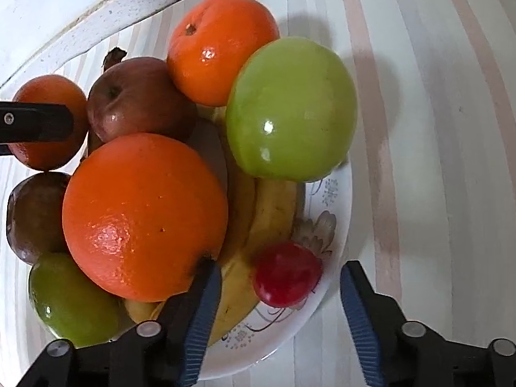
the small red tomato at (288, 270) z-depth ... 13.2 centimeters
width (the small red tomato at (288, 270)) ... 2.7 centimeters
